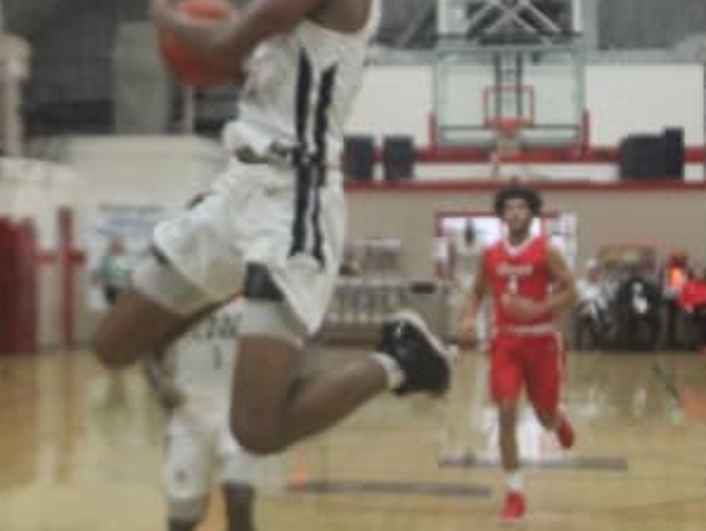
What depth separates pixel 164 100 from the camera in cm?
2157

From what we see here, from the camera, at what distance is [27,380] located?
593 inches

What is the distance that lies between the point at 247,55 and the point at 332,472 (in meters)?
4.82

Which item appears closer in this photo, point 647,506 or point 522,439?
point 647,506

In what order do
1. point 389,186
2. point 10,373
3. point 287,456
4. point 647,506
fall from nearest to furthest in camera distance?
point 647,506
point 287,456
point 10,373
point 389,186

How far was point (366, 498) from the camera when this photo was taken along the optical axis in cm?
785

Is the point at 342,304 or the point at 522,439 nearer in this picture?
the point at 522,439

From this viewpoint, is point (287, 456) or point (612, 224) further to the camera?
point (612, 224)

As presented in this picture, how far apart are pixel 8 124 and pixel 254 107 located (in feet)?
48.6

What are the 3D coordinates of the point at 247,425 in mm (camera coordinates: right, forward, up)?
(-283, 4413, -428)

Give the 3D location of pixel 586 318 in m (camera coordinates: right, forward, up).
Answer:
(2.63, 18.67, -0.60)

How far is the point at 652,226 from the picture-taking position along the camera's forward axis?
61.2ft

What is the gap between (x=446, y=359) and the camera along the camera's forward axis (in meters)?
4.73

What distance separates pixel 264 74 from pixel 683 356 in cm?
1378

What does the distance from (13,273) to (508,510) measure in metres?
12.6

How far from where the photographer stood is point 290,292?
4395mm

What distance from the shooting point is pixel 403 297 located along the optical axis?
1793 centimetres

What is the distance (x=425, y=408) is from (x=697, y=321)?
21.8ft

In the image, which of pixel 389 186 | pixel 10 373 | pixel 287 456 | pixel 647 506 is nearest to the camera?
pixel 647 506

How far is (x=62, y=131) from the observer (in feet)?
72.1

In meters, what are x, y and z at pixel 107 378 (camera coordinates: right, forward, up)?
(-2.29, 15.32, -1.05)

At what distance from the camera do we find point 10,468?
8864mm

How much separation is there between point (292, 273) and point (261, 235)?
0.44ft
